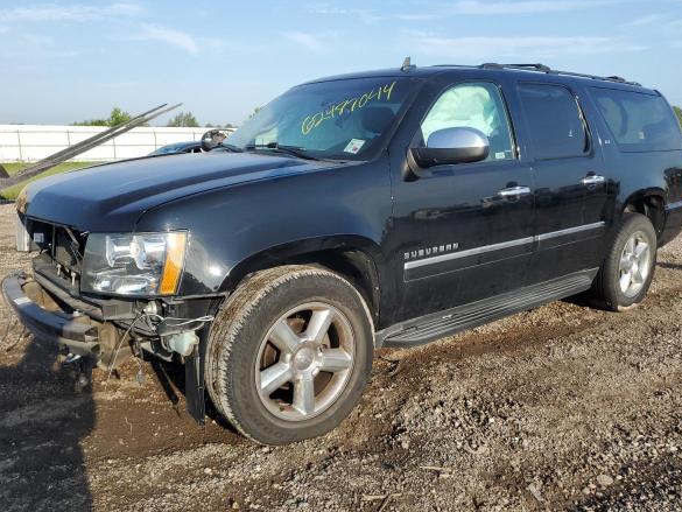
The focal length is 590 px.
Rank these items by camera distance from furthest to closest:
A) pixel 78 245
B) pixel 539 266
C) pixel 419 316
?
pixel 539 266 > pixel 419 316 > pixel 78 245

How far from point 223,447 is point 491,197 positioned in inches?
84.4

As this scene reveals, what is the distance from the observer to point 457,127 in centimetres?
330

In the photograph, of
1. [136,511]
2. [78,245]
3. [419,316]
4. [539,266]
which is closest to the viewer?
[136,511]

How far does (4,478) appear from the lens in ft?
8.60

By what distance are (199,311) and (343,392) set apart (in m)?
0.91

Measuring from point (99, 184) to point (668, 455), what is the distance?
3.13 m

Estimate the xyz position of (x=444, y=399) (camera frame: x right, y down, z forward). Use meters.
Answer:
(0.60, 0.84, 3.43)

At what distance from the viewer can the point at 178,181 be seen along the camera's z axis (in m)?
2.89

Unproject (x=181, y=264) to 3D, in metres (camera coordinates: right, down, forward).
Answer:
(-0.69, 0.04, 2.54)

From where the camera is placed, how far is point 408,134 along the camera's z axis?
3365 millimetres

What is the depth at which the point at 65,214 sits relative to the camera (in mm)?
2855

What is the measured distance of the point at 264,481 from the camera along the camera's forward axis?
265cm

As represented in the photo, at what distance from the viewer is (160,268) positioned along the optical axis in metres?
2.55

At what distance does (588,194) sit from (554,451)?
2236 millimetres

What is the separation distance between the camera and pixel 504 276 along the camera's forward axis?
395cm

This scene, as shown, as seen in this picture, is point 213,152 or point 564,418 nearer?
point 564,418

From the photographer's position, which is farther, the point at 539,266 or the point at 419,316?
the point at 539,266

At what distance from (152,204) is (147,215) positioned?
2.9 inches

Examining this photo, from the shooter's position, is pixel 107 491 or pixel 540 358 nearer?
pixel 107 491

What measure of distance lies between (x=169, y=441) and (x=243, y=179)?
139 cm

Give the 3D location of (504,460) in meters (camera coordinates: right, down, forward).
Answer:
(0.78, 0.97, 2.81)

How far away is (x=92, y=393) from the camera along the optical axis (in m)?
3.49
